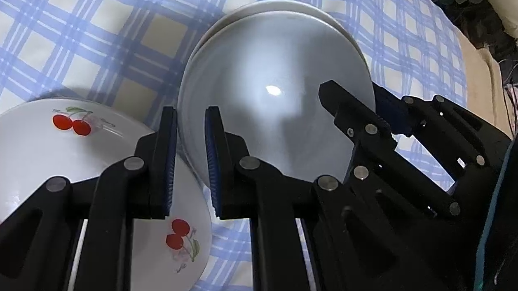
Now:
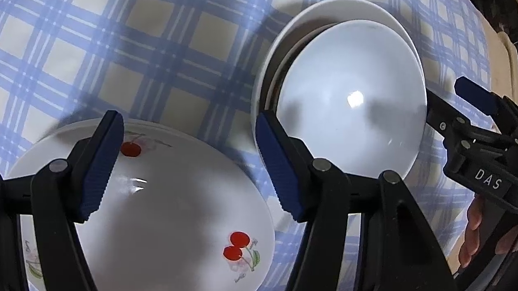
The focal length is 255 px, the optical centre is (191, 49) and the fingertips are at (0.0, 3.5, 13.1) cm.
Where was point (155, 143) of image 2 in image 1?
[102, 122]
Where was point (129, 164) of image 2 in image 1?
[80, 141]
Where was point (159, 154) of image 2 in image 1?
[105, 133]
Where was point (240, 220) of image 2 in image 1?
[180, 207]
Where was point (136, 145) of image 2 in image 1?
[86, 123]
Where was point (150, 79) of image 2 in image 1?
[106, 69]
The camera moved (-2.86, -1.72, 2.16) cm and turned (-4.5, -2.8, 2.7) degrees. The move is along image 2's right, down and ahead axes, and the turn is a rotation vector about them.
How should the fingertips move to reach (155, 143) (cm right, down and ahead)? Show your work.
Match in image 1: (102, 122)
Lens distortion: small
Corrected for the turn = (102, 122) rotated by (4.5, 2.8, -2.7) degrees = (120, 103)
Shift in y = 103 - 143 = -40 px
Pixels from centre = 103 - 49 = 54 px
Depth = (focal length * move down - pixels from centre * move ahead) / shift = (255 * (-1.72) - 54 * 2.16) / (-40) = (-438.6 - 116.64) / (-40) = -555.24 / (-40) = 13.9 cm
Right of the camera: about -2.0 cm
Down from the camera: about 5.5 cm
Offset = (right, down, depth) - fingertips = (-2.0, 5.5, 13.9) - (0.0, 3.5, 13.1) = (-2.0, 2.0, 0.8) cm
Between the fingers? no
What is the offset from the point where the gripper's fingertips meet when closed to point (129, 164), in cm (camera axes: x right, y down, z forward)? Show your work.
Match in image 1: (80, 141)
Lens distortion: large, but it has little effect on this depth
Corrected for the turn = (80, 141) rotated by (4.5, 2.8, -2.7) degrees = (101, 122)
Shift in y = 122 - 164 = -42 px
Pixels from centre = 122 - 49 = 73 px
Depth = (focal length * move down - pixels from centre * move ahead) / shift = (255 * (-1.72) - 73 * 2.16) / (-42) = (-438.6 - 157.68) / (-42) = -596.28 / (-42) = 14.2 cm
Right of the camera: about -3.8 cm
Down from the camera: about 7.1 cm
Offset = (right, down, depth) - fingertips = (-3.8, 7.1, 14.2) - (0.0, 3.5, 13.1) = (-3.8, 3.6, 1.1) cm
Between the fingers? no
